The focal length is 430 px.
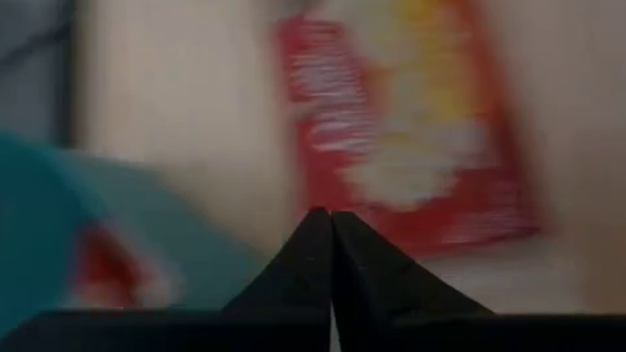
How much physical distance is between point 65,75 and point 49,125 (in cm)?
4.8

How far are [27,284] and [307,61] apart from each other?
268 millimetres

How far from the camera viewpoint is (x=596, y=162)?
14.3 centimetres

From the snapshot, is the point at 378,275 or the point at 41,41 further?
the point at 41,41

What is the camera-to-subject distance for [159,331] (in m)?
0.034

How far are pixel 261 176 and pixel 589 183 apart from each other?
148mm

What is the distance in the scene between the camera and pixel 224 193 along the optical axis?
24.8 cm

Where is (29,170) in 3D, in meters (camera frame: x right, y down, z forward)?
(-0.186, -0.003, 0.272)

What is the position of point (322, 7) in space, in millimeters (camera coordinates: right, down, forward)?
(5, -85, 213)

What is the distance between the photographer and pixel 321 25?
213 mm

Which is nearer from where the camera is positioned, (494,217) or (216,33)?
(494,217)

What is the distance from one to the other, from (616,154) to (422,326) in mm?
123

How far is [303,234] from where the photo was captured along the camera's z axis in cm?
8.9

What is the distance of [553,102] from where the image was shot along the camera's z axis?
0.495 feet

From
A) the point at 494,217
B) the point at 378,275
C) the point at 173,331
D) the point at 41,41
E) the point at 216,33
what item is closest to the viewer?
the point at 173,331

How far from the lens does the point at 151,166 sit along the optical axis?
0.961ft

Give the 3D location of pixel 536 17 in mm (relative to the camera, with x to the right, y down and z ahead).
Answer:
(80, -57, 155)

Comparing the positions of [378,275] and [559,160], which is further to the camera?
[559,160]

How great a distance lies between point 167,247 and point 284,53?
115 millimetres

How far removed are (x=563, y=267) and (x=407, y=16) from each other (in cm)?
11.4

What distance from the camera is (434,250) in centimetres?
17.3

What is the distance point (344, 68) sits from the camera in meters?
0.204

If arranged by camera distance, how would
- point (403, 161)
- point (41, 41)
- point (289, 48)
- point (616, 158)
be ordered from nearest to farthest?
1. point (616, 158)
2. point (403, 161)
3. point (289, 48)
4. point (41, 41)
